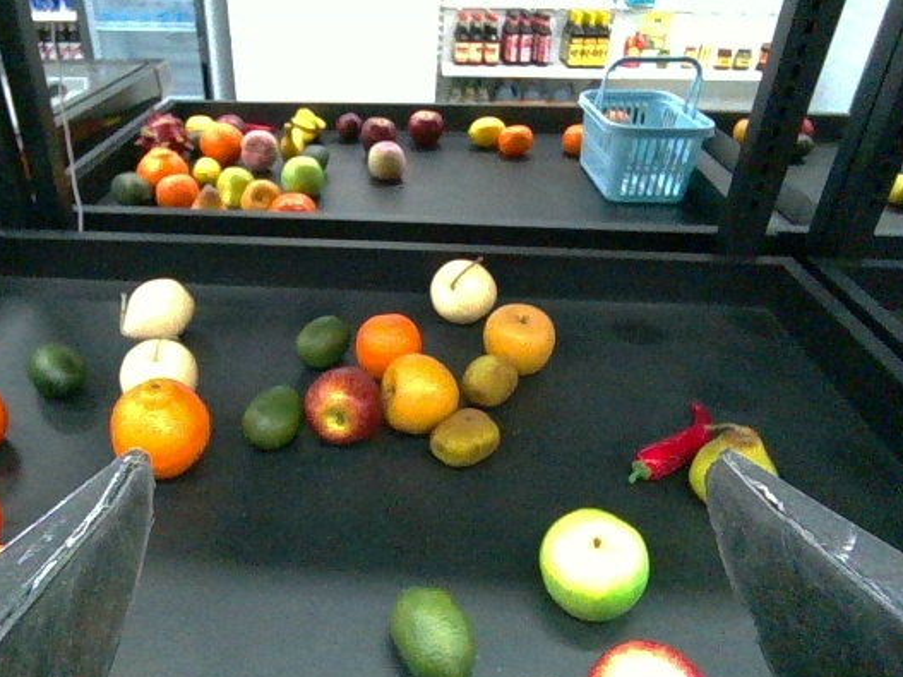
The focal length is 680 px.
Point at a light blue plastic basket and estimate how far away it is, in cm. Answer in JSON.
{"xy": [645, 144], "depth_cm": 132.5}
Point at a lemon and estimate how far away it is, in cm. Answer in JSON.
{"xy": [484, 129], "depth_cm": 170.1}
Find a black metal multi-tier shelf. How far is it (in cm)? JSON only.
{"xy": [602, 412], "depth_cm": 78.5}
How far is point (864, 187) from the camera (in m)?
0.966
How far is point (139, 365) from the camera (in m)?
0.746
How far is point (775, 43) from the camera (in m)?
0.871
